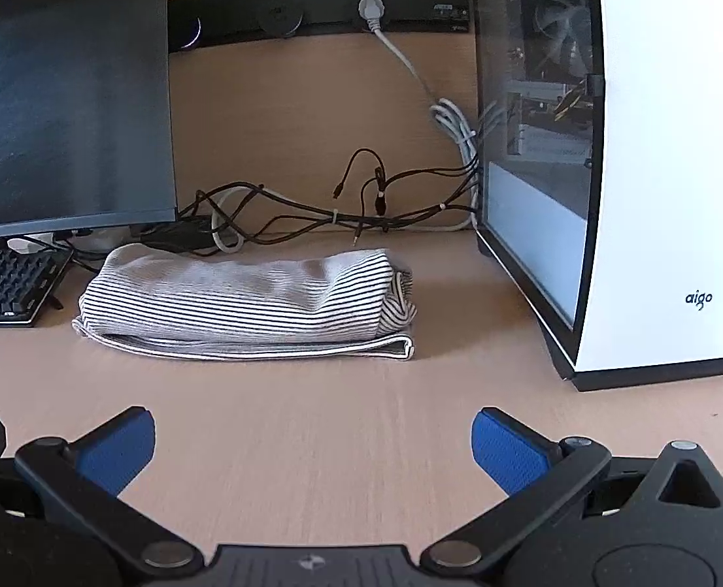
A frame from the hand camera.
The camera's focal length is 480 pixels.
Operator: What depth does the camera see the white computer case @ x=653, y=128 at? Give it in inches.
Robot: about 10.6 in
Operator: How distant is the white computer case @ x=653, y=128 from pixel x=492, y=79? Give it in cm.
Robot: about 30.0 cm
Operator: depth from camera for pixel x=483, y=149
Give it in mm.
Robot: about 619 mm
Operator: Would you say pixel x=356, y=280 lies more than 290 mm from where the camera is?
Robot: yep
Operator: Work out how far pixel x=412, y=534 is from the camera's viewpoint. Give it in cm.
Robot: about 24.1 cm
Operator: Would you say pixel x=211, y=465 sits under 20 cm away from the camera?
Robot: nope
